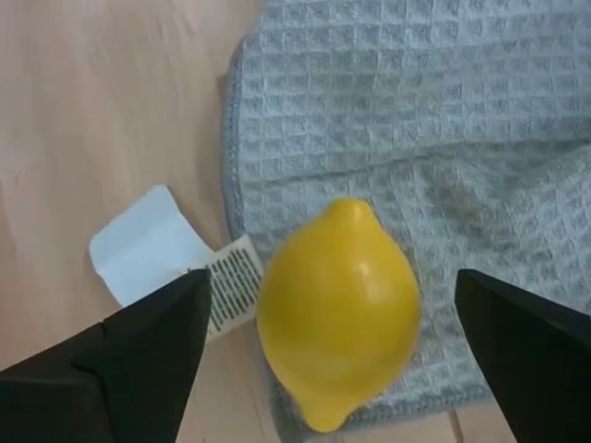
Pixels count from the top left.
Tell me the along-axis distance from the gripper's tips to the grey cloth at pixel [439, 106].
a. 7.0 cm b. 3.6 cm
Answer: b.
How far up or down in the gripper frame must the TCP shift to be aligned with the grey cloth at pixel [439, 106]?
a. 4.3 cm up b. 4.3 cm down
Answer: a.
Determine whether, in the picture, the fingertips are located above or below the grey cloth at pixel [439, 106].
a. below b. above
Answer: a.
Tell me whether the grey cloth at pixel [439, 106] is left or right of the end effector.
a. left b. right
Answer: b.
